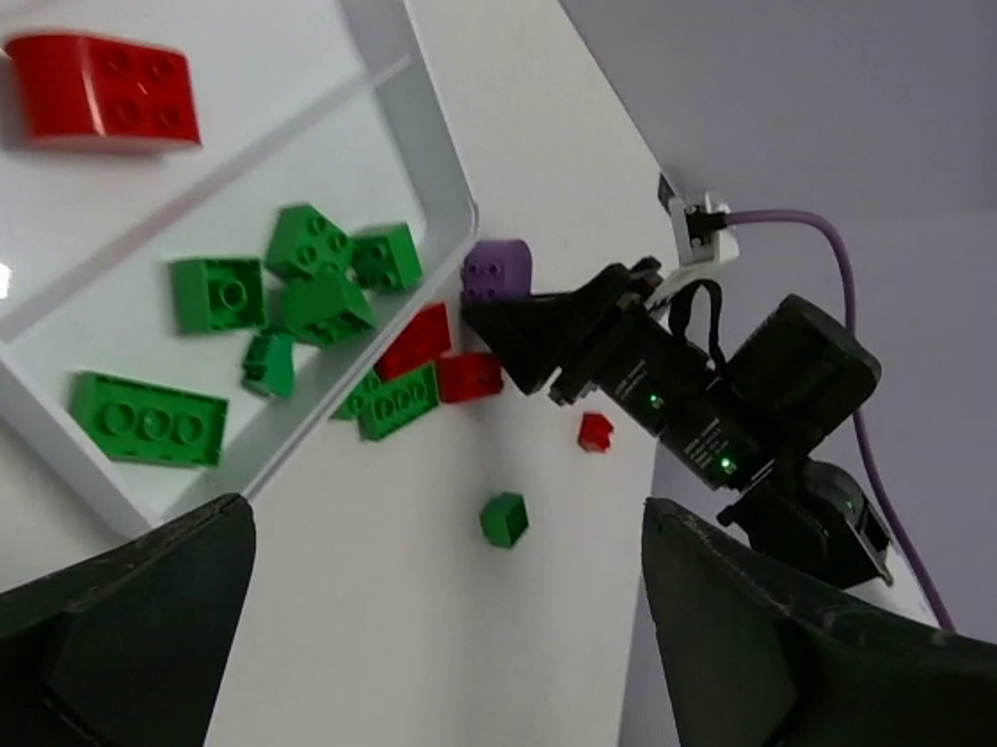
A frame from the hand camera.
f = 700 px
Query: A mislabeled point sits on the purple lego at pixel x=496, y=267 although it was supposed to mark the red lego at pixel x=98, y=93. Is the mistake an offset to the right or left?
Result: right
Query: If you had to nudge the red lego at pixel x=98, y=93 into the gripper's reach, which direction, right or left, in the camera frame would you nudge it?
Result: right
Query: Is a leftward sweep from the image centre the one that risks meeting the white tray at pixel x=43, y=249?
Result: yes
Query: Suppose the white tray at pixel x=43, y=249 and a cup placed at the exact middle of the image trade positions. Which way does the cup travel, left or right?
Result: left
